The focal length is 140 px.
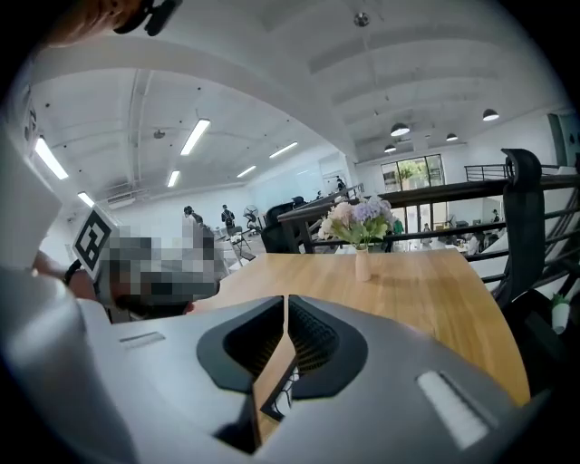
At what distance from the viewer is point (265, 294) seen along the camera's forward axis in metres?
0.545

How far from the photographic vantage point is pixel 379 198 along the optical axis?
0.364 metres

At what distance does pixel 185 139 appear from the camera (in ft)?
8.833

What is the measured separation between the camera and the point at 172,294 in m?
0.112

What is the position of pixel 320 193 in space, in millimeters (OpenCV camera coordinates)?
(1162, -1338, 4967)

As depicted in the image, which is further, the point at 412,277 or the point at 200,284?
the point at 412,277

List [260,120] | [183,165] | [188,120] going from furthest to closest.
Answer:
[183,165] → [260,120] → [188,120]

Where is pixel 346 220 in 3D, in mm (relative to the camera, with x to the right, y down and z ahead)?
(184, -27, 419)

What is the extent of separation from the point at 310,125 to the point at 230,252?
2136 millimetres

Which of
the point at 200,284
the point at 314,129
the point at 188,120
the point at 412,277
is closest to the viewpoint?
the point at 200,284

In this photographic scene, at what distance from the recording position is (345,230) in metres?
0.435

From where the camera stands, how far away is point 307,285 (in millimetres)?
533

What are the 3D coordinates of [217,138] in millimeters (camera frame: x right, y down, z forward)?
(-2112, -2654, 3276)

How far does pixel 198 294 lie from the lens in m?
0.127

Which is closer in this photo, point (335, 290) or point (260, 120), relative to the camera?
point (335, 290)

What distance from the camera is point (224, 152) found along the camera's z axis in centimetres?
418.1

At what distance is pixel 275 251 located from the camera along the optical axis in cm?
118.4

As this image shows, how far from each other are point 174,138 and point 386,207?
4.412m

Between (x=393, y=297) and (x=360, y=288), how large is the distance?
11.6 cm

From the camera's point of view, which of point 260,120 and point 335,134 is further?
point 260,120

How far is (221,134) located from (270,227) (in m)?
3.823

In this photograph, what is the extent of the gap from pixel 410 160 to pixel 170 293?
752.0cm

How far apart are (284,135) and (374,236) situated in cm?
512.2
